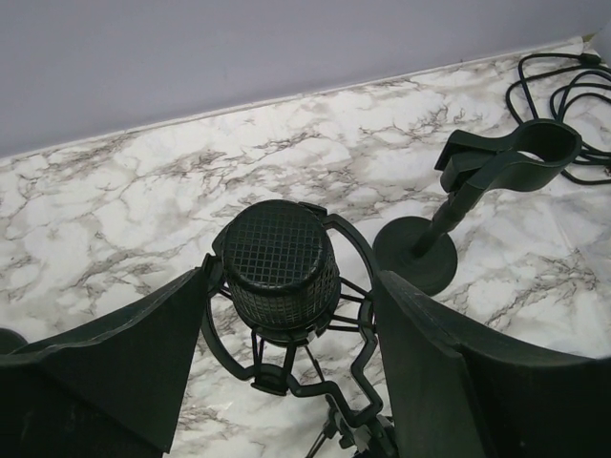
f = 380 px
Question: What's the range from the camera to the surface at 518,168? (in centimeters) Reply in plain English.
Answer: That's 27.1 centimetres.

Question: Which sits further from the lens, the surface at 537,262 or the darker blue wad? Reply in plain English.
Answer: I don't see a darker blue wad.

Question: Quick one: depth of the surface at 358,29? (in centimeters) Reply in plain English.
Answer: Depth: 51.8 centimetres.

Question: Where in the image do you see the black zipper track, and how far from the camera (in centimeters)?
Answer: No black zipper track in view, so I can't say.

